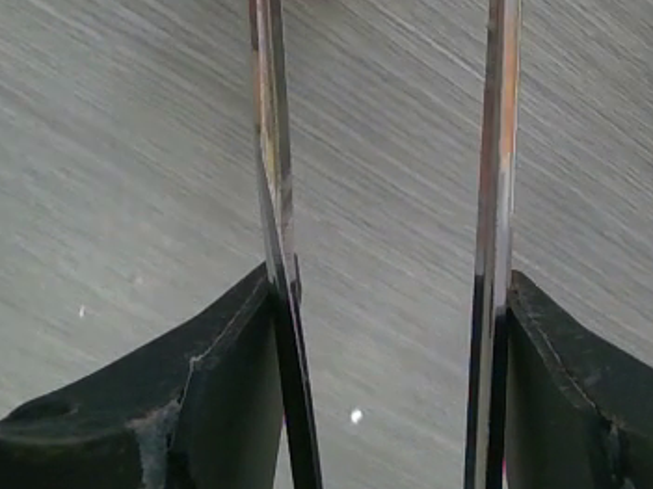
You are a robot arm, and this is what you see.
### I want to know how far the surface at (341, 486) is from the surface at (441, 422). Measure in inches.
My estimate is 1.9 in.

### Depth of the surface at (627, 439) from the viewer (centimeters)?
6.0 cm from the camera.

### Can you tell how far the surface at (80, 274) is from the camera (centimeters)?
Around 27.8 cm.

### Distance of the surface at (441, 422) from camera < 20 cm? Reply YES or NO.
NO.

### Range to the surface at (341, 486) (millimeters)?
Estimated at 310 mm.

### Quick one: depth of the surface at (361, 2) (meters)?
That's 0.267 m.

